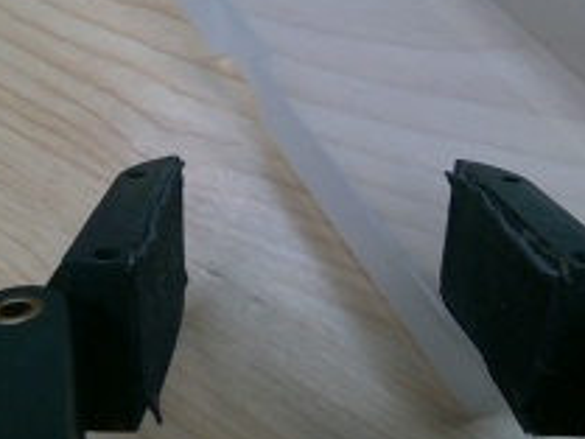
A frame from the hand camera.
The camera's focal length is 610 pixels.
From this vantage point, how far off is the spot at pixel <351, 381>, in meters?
0.107 meters
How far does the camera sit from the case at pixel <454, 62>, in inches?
5.6 inches
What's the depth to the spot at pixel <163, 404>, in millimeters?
105 millimeters
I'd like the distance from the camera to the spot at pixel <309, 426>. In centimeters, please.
10.4 centimeters
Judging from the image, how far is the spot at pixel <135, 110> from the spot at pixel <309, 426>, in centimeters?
7.6 centimeters
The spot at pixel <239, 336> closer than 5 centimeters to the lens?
no
